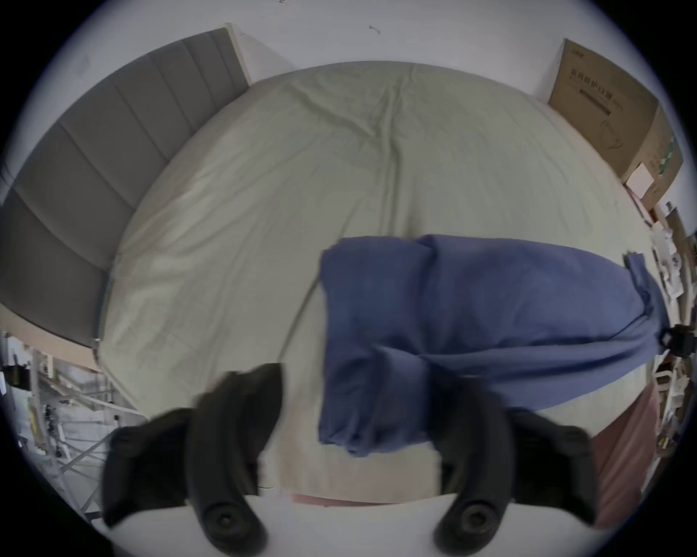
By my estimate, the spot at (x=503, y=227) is sixteen centimetres from the camera.
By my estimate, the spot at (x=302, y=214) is nineteen centimetres from the camera.
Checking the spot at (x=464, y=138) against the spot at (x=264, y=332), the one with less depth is the spot at (x=264, y=332).
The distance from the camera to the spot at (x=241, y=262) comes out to seventeen centimetres.
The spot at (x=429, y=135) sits twenty-three centimetres from the camera.
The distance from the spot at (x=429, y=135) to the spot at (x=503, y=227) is seventeen centimetres.
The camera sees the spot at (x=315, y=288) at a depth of fifteen centimetres.
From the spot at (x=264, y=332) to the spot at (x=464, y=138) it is thirty-five centimetres.
